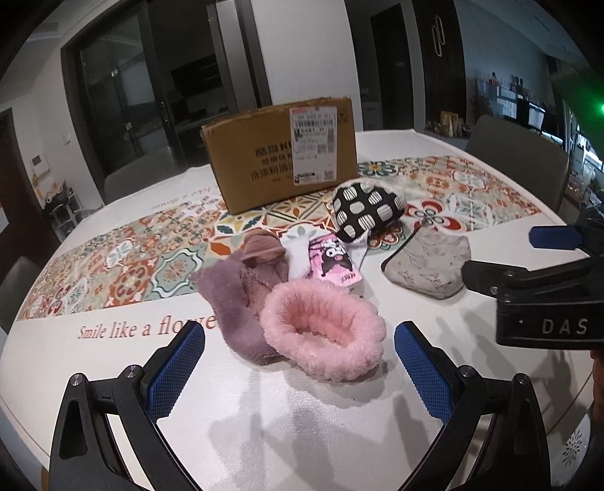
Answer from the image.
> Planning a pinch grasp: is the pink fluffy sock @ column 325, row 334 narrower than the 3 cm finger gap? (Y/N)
N.
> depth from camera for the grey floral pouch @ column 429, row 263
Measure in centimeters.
20.9
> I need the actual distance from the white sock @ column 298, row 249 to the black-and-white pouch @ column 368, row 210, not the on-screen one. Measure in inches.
3.9
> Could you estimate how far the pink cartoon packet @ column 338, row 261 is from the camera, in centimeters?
20.3
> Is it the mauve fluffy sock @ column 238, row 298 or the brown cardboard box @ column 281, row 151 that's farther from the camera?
brown cardboard box
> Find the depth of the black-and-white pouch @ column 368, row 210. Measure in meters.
0.254
